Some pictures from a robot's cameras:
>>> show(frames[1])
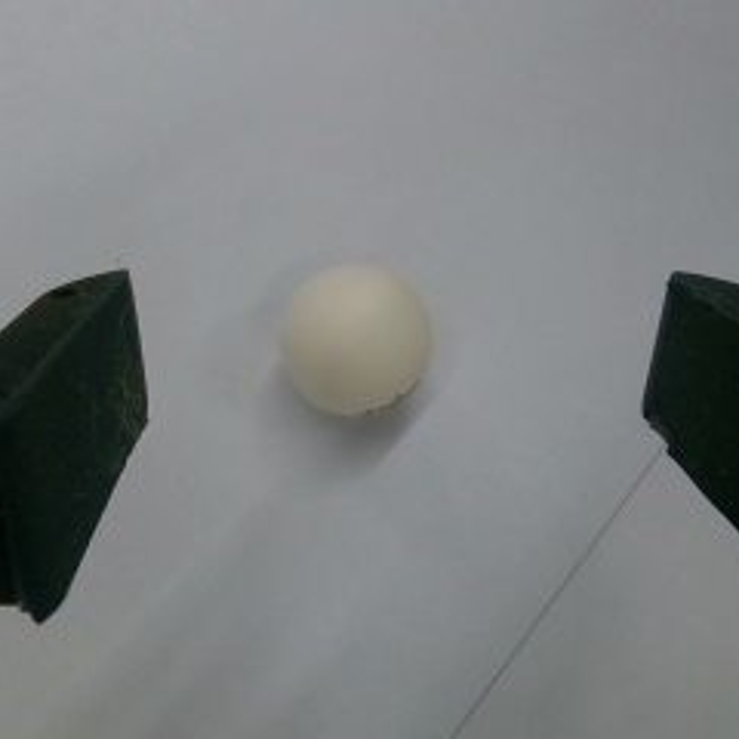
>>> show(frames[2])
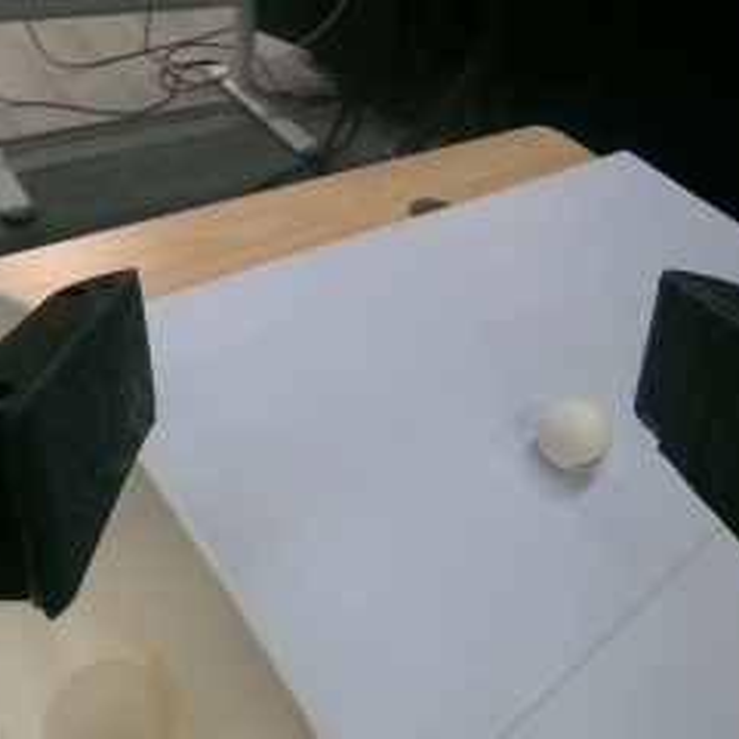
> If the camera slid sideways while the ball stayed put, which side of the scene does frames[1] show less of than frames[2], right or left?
left
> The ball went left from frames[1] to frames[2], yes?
no
